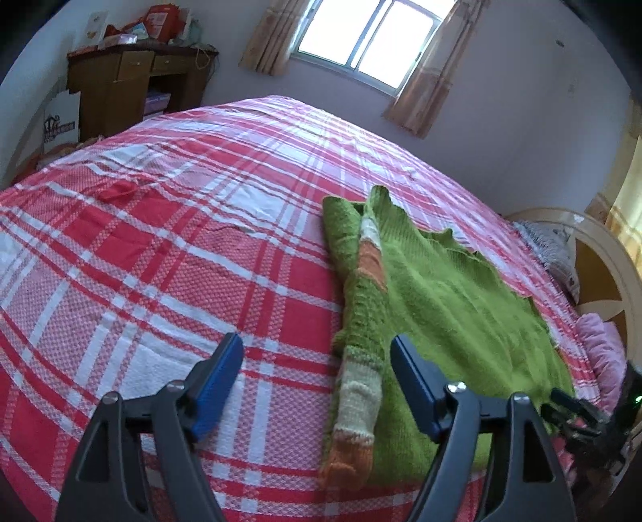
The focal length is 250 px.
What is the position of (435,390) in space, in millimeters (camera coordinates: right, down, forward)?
(44, 42, 74)

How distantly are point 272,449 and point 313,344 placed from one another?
0.07 m

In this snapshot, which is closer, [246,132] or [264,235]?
[264,235]

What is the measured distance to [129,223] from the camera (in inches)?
5.08

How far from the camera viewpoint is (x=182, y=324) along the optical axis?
109 millimetres

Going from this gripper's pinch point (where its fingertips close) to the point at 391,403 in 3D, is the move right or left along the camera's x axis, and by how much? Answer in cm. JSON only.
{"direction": "right", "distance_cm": 4.1}

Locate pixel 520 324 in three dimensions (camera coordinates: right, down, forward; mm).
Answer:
(284, 68, 243)

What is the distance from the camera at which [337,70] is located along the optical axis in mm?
1486

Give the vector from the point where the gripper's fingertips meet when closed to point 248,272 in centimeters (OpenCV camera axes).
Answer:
(-4.1, -3.7, 2.1)

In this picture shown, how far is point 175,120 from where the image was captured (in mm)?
302

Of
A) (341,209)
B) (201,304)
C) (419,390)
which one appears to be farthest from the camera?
(341,209)

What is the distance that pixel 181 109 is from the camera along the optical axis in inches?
55.27

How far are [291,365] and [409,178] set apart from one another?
59.6 centimetres

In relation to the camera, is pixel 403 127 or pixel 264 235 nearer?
pixel 264 235

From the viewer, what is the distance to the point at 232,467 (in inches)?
2.96

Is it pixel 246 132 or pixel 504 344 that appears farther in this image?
pixel 246 132

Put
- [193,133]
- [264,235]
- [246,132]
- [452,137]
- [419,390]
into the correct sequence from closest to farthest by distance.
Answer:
[419,390]
[264,235]
[193,133]
[246,132]
[452,137]

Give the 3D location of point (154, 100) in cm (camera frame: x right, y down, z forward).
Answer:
(-107.0, -117.3, 106.5)

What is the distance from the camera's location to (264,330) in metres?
0.13

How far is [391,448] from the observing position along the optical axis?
0.306 ft

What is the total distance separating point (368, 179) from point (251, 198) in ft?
0.88

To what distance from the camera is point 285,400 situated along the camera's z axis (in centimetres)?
10.8

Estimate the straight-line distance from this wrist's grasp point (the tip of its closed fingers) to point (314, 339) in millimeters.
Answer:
10

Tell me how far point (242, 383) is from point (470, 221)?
0.70 m

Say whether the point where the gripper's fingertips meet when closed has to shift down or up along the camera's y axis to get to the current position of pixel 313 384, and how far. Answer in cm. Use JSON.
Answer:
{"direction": "down", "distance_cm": 2.3}

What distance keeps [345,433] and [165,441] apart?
0.07m

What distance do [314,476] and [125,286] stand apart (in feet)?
0.44
